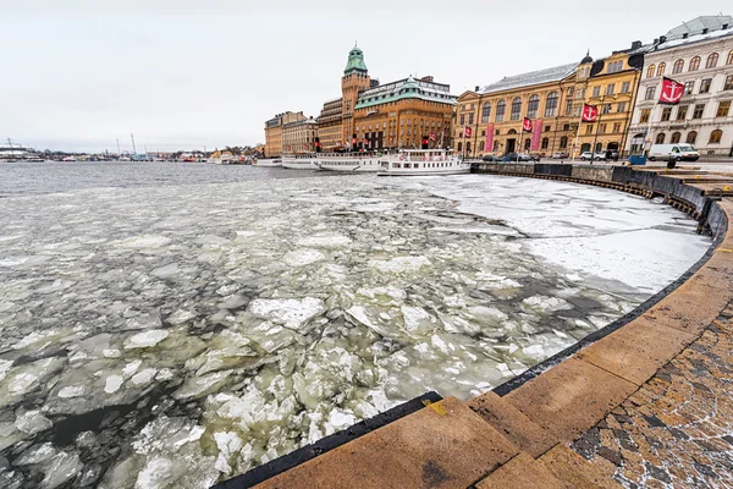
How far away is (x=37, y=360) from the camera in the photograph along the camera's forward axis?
11.1ft

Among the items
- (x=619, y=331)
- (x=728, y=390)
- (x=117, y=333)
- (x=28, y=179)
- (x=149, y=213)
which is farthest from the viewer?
(x=28, y=179)

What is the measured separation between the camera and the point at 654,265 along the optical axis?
19.2 ft

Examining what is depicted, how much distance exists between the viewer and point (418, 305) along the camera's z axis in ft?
14.9

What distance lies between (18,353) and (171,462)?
8.60ft

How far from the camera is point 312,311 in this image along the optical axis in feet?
14.3

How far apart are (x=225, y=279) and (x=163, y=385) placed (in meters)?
2.60

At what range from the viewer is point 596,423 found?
1832mm

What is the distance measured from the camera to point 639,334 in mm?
2680

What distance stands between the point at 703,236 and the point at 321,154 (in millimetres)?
56717

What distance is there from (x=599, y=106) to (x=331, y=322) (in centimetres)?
5542

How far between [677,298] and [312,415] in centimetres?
365

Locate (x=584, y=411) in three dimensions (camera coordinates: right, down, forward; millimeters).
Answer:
(1262, 965, 1925)

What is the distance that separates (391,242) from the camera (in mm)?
7672

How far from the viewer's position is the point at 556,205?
12906mm

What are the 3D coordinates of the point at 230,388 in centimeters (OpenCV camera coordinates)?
(-122, 128, 297)

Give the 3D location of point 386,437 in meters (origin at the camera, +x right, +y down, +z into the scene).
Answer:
(0.10, 0.99, 1.71)

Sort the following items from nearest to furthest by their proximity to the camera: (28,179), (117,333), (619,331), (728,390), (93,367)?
(728,390)
(619,331)
(93,367)
(117,333)
(28,179)

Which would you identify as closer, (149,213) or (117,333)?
(117,333)

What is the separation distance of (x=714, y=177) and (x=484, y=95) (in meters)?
50.7

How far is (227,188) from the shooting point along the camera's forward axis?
76.3 ft

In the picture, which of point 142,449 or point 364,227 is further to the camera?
point 364,227

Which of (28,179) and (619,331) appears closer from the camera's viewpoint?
(619,331)
